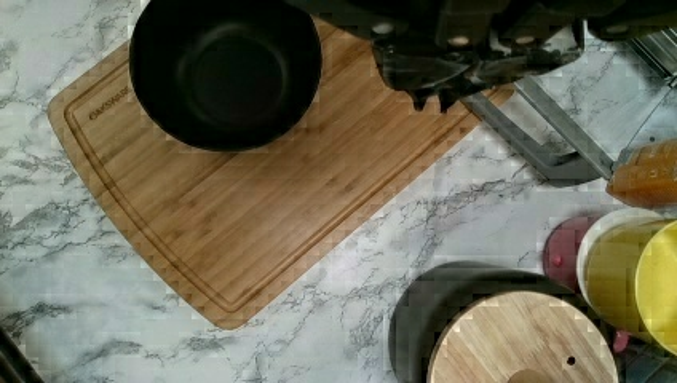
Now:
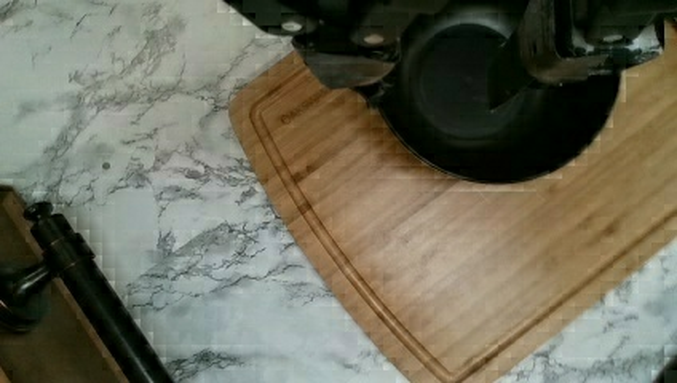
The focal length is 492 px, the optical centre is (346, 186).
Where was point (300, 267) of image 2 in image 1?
[114, 233]
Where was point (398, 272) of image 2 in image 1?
[187, 229]
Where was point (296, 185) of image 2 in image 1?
[102, 167]
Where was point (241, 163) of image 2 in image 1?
[63, 154]
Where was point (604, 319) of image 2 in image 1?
[358, 256]
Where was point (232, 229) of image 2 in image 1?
[58, 206]
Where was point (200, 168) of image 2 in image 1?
[31, 159]
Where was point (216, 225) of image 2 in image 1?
[45, 204]
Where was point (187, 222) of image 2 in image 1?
[22, 203]
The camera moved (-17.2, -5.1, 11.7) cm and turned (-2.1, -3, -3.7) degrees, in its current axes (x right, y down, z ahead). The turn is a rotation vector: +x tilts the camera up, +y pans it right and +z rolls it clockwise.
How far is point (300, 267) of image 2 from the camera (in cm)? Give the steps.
Same point in image 1: (114, 233)
Lens distortion: small
Corrected for the turn = (114, 233) rotated by (2.1, 3, 3.7) degrees = (143, 200)
Disparity in x = 143 - 300 = -157 px
Pixels from centre = 143 - 346 = -203 px
Depth = (focal length * move right - pixels from centre * move ahead) / disparity = (492 * (-17.2) - (-203) * 11.7) / (-157) = (-8462.4 - (-2375.1)) / (-157) = -6087.3 / (-157) = 38.8 cm
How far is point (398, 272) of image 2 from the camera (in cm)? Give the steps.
Same point in image 1: (187, 229)
Lens distortion: small
Corrected for the turn = (187, 229) rotated by (2.1, 3, 3.7) degrees = (213, 201)
Disparity in x = 213 - 398 = -185 px
Pixels from centre = 213 - 346 = -133 px
Depth = (focal length * move right - pixels from centre * move ahead) / disparity = (492 * (-17.2) - (-133) * 11.7) / (-185) = (-8462.4 - (-1556.1)) / (-185) = -6906.3 / (-185) = 37.3 cm
